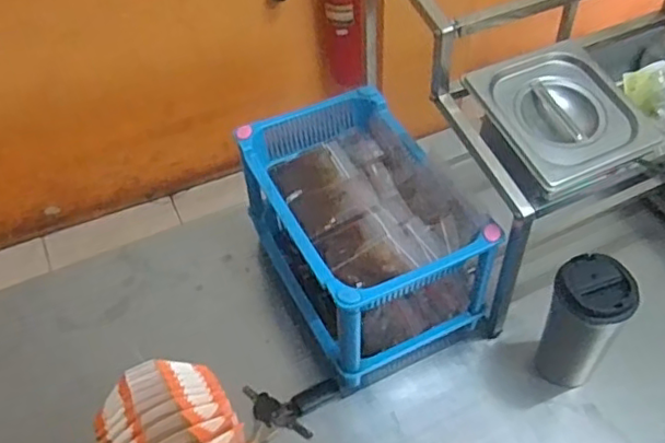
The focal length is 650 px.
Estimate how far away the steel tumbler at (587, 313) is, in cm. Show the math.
Endpoints: (620, 262), (538, 376)
Real size ~ 16.1 cm
Apparent size = sqrt((620 - 538)**2 + (376 - 262)**2) = 140 px
Distance = focal length * real size / apparent size = 650 * 16.1 / 140 = 74.8 cm
